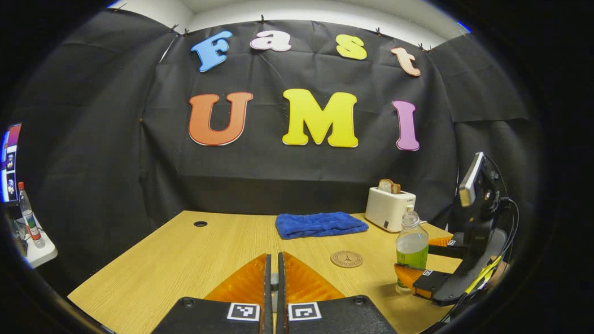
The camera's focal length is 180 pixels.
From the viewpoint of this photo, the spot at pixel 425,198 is 76.9 cm away.
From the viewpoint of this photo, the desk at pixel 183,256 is 31.9 cm away.
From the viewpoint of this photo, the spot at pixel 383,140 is 75.3 cm away.
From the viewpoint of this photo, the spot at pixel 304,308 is 5.9 cm away.
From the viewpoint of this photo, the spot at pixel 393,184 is 61.6 cm away.
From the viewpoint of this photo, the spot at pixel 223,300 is 6.4 cm away.
